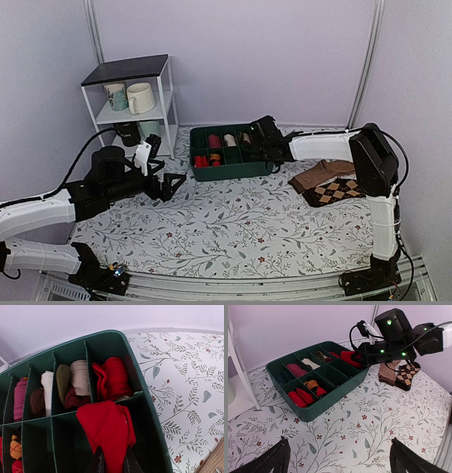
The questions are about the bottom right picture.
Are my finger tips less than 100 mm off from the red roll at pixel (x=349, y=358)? No.
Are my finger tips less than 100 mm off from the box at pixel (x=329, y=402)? No.
